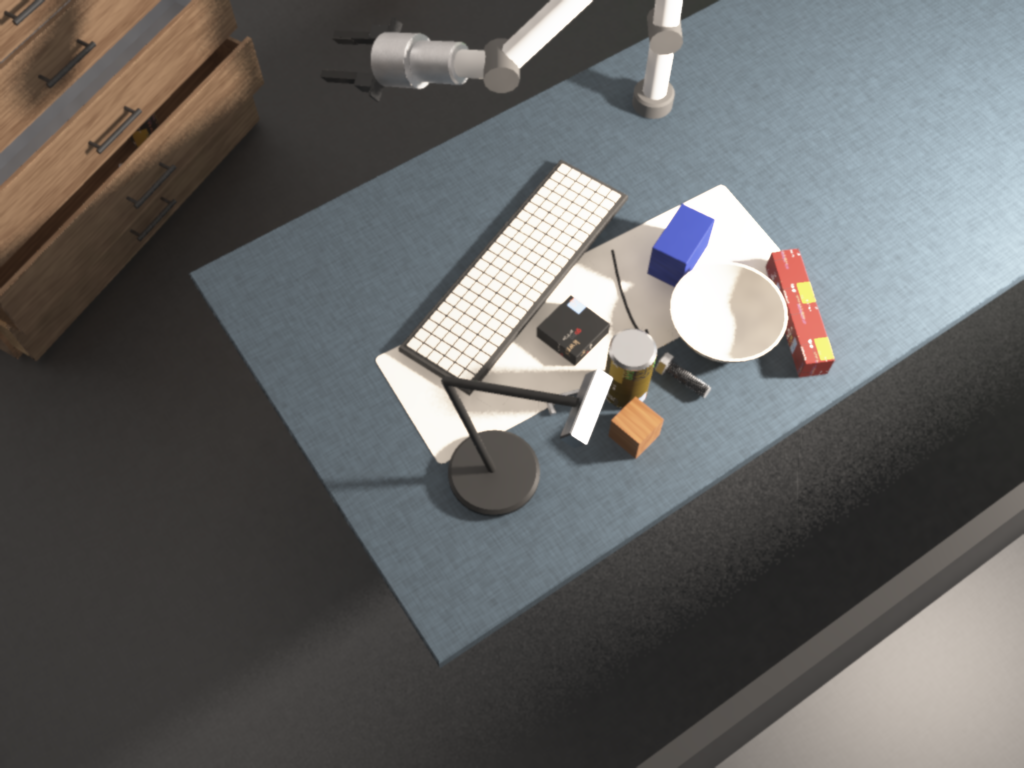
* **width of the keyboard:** 0.13 m
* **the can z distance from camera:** 1.45 m
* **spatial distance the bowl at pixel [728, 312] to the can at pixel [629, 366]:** 0.26 m
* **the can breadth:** 0.06 m
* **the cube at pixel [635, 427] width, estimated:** 0.07 m
